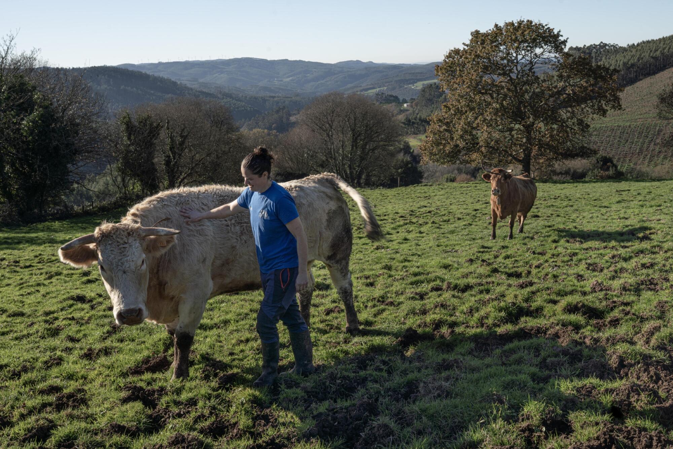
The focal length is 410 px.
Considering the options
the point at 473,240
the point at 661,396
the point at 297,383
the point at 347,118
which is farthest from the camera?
the point at 347,118

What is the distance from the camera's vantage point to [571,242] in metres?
11.1

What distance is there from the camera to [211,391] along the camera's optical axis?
4820mm

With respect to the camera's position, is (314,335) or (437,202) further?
(437,202)

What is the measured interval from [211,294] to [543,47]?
3273 cm

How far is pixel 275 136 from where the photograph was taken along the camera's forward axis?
200 feet

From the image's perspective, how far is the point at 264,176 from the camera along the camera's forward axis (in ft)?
14.3

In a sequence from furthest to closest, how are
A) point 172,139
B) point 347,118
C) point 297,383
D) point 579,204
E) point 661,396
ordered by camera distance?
point 347,118, point 172,139, point 579,204, point 297,383, point 661,396

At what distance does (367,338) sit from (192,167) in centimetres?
3495

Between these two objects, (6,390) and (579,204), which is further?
(579,204)

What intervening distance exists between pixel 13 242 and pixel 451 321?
1869 centimetres

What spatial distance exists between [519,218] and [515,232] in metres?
1.23

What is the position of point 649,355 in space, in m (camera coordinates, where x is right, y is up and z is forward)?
(3.56, -1.50, 4.70)

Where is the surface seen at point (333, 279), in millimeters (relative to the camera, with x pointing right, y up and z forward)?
(-46, -883, 6656)

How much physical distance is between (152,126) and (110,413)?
3335 centimetres

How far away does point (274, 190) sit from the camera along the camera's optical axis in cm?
442

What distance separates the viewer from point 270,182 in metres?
4.50

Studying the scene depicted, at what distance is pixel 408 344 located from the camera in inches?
235

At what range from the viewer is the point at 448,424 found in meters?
3.83

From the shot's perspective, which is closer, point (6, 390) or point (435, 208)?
point (6, 390)

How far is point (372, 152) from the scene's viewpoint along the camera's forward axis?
46.8 metres

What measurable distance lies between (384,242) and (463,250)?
8.72 feet

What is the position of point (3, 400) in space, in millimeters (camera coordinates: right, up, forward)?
(-3845, -2030, 4762)
